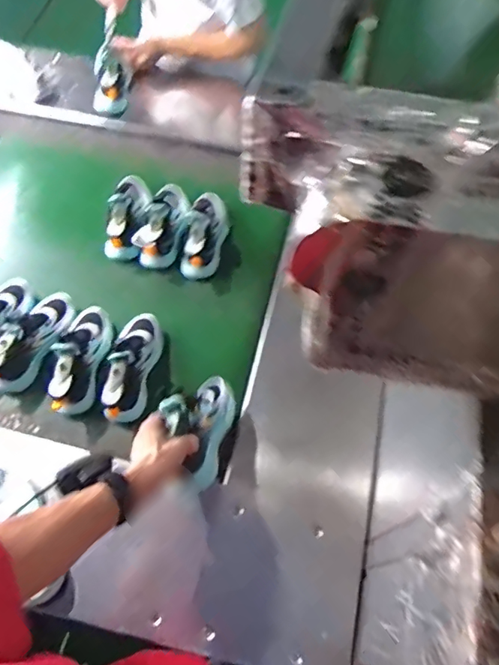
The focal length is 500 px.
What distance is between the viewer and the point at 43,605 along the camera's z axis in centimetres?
73.7

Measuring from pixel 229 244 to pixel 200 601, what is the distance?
0.714 meters

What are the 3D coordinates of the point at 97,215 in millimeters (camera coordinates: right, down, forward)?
(-389, -301, 1298)

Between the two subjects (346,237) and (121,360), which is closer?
(346,237)

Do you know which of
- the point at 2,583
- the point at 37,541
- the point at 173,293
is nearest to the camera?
the point at 2,583

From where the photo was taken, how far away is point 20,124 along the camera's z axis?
1.278 metres

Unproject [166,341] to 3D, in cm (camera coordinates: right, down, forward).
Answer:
(-16.2, 1.7, 98.7)

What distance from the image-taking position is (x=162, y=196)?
109.8cm

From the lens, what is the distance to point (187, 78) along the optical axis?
55.46 inches

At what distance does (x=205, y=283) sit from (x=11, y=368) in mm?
410

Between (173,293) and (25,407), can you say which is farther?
(173,293)

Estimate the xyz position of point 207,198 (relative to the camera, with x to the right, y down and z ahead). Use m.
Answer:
(-0.093, -0.298, 1.116)

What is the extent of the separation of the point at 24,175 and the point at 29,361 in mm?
569

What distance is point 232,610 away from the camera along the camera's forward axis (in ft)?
2.516

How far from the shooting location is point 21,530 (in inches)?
19.18

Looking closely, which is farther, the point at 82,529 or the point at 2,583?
the point at 82,529

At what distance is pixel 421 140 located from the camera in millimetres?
330

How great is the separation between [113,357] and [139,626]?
1.374 feet

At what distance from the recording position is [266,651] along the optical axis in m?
0.738

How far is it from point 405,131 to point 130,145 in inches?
43.20

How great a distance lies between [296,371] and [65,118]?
96.2 centimetres

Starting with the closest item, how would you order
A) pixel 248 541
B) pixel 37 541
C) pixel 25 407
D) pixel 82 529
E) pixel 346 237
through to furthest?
1. pixel 346 237
2. pixel 37 541
3. pixel 82 529
4. pixel 248 541
5. pixel 25 407

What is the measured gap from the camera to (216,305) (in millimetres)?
1039
